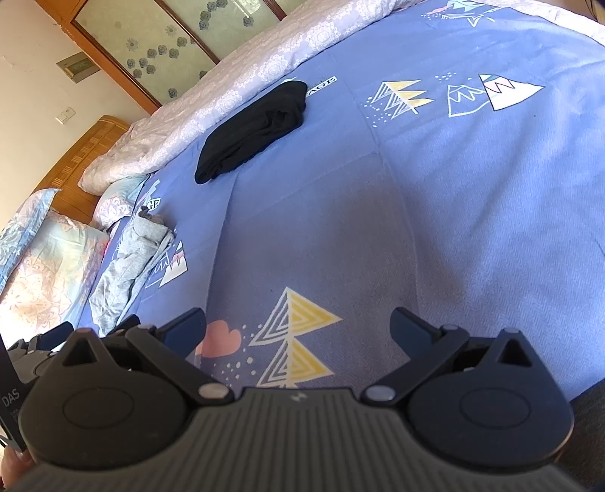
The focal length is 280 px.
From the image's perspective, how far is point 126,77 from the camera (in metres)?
1.831

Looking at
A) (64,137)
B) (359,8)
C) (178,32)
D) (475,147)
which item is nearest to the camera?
(475,147)

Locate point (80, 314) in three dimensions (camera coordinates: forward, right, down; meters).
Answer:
(0.705, -0.708, 0.236)

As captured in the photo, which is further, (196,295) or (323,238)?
(196,295)

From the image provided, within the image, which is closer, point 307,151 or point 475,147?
point 475,147

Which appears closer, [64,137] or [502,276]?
[502,276]

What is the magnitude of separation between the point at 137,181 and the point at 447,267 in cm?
125.3

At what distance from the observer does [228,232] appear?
42.4 cm

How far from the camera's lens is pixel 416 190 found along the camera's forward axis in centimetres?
25.5

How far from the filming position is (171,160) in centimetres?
102.7

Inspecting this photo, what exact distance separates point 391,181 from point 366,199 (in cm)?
3.3

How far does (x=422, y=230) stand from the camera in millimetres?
226

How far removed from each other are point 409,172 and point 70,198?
1.567 metres

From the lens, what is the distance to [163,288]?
0.456 m

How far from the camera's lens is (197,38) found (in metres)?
1.748

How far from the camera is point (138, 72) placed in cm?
184.8

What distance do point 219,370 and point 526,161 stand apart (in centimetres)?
36.6

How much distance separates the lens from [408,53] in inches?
17.16

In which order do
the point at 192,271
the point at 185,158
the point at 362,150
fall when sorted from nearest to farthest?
the point at 362,150 < the point at 192,271 < the point at 185,158

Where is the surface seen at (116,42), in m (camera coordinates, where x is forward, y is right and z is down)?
(1.578, -1.538, -1.699)

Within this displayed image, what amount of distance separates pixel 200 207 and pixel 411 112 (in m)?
0.427

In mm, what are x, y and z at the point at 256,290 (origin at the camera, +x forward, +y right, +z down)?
(305, -44, 53)

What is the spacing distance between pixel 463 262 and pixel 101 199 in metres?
1.335
